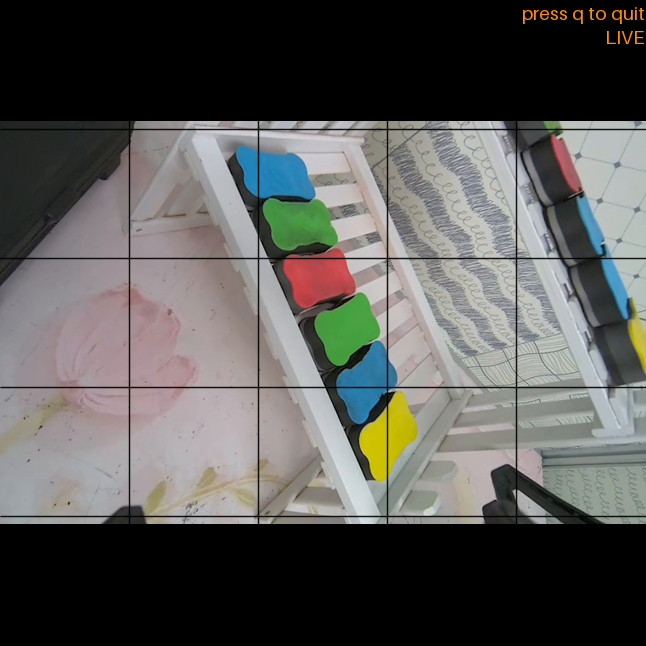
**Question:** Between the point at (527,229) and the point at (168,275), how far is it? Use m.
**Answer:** about 0.305 m

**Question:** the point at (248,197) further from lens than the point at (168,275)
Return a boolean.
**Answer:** false

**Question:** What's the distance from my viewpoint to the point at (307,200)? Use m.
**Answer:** about 0.286 m

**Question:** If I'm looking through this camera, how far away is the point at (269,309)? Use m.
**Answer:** about 0.231 m

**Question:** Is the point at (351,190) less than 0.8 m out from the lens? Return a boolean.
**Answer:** true

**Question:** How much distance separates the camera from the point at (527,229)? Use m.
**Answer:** about 0.230 m

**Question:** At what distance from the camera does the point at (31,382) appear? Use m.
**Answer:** about 0.254 m

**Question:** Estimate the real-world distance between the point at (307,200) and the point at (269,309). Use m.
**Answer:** about 0.102 m

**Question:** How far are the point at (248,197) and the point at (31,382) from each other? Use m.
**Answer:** about 0.200 m

